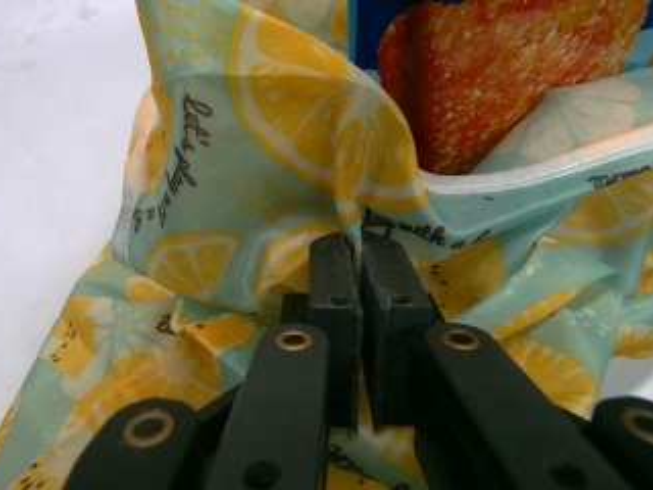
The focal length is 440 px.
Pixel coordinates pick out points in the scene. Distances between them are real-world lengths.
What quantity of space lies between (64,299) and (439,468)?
142mm

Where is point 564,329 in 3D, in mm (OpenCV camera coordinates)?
(56, 20, 107)

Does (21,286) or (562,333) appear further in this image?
(21,286)

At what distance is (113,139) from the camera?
0.653ft

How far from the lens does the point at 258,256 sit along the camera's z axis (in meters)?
0.102

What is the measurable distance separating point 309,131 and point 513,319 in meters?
0.065

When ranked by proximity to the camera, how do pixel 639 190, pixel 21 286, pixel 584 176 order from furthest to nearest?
pixel 21 286
pixel 639 190
pixel 584 176

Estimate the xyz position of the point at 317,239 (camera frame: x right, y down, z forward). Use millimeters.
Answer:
(-2, -1, 104)

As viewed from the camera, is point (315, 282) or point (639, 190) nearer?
point (315, 282)

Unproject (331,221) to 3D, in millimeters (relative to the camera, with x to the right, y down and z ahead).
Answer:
(1, -6, 108)

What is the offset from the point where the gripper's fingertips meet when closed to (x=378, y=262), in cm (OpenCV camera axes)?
(0.6, -0.4, -2.0)

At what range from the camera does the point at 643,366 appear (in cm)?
14.9

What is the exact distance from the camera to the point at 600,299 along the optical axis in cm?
11.6

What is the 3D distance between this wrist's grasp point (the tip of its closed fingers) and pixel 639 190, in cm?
8.6

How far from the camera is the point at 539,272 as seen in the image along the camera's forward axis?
0.114 meters

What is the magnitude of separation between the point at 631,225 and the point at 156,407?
0.445 ft

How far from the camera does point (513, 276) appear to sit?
116 mm

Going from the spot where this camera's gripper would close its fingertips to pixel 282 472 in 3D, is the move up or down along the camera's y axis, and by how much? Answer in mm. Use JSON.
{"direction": "down", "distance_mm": 17}

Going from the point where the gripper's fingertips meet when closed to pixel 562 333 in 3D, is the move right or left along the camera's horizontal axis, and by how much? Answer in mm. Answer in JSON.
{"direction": "right", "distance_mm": 51}

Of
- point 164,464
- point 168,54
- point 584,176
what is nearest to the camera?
point 164,464

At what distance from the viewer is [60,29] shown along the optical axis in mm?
244

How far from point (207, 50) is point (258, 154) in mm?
22

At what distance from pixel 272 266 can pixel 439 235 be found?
0.041 m

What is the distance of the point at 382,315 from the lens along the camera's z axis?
0.258ft

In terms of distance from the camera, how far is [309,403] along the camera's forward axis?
0.191 ft

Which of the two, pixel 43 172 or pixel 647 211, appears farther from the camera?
pixel 43 172

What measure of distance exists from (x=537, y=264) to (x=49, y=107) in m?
0.223
